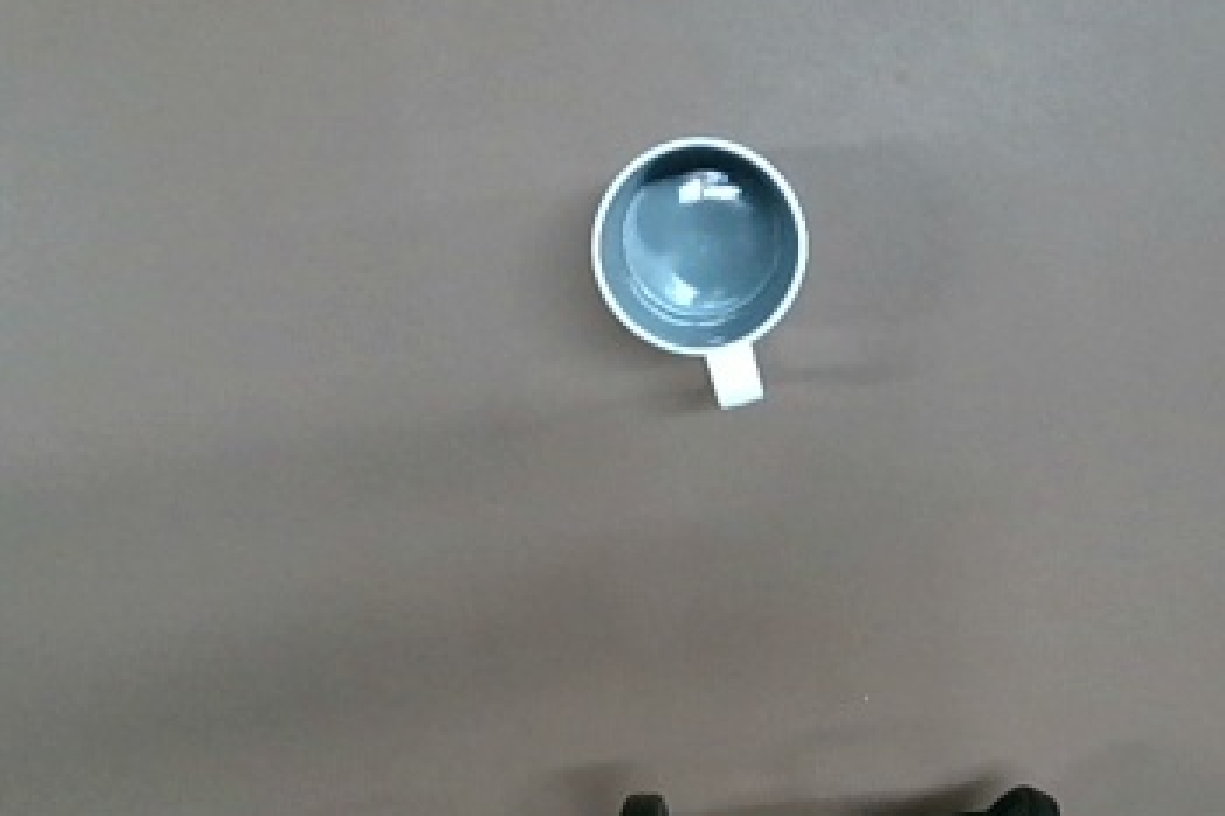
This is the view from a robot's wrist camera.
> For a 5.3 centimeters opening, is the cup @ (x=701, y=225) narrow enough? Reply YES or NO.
NO
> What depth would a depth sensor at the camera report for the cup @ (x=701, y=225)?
approx. 56.9 centimeters
